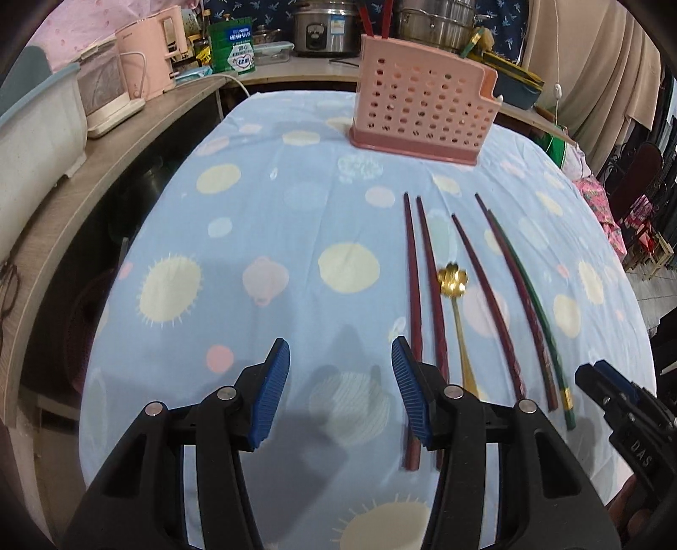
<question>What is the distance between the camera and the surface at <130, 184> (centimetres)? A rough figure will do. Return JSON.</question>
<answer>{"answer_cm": 39}</answer>
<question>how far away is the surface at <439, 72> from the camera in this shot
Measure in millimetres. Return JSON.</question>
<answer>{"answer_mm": 205}</answer>
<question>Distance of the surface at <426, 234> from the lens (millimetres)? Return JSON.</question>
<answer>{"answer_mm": 220}</answer>
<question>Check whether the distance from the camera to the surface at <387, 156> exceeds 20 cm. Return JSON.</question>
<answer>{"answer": true}</answer>
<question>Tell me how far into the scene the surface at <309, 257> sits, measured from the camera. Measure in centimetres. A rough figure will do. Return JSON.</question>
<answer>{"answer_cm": 20}</answer>
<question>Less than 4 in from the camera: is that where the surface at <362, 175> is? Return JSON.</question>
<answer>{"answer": false}</answer>
